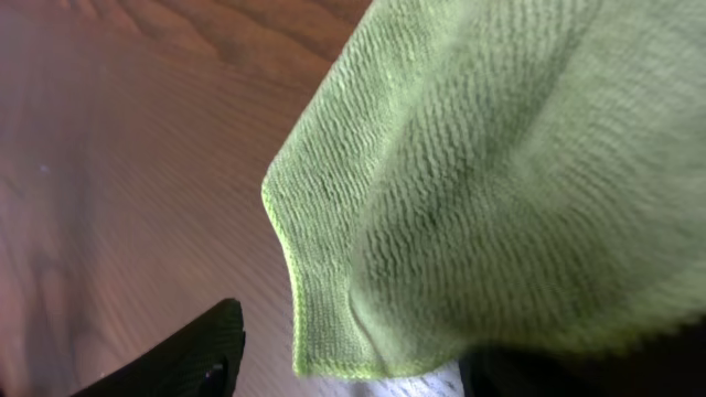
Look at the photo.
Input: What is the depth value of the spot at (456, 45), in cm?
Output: 10.2 centimeters.
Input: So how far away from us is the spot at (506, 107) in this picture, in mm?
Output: 93 millimeters.
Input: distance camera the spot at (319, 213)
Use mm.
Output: 127 millimeters.
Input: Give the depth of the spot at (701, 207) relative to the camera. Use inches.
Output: 2.8 inches.
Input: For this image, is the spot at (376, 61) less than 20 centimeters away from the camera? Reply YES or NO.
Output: YES.
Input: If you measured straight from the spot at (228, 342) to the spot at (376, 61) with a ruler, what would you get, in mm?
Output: 92 millimeters.
